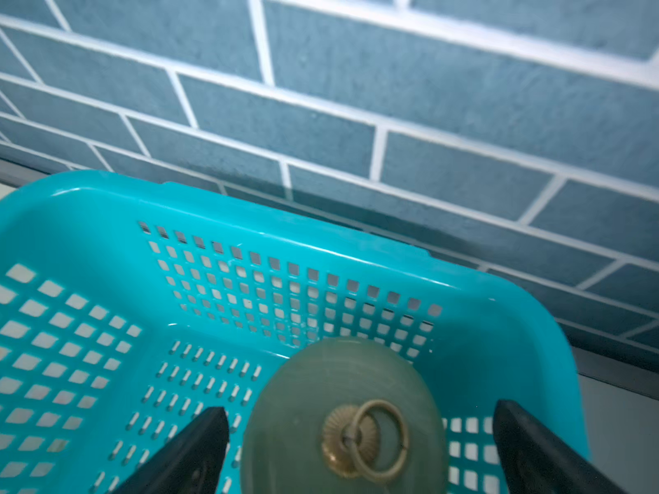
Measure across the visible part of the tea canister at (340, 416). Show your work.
Real size ≈ 7.8 cm
Endpoints: (250, 416), (440, 416)
Size in pixels = 440 - 250 = 190 px
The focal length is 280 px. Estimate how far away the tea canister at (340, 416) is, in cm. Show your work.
Depth = focal length × real size / size in pixels = 280 × 7.8 / 190 = 11.5 cm
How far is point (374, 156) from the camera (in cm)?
17.1
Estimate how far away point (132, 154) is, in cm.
24.1
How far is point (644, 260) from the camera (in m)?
0.159
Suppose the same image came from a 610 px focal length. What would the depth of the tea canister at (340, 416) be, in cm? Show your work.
Depth = focal length × real size / size in pixels = 610 × 7.8 / 190 = 25.0 cm
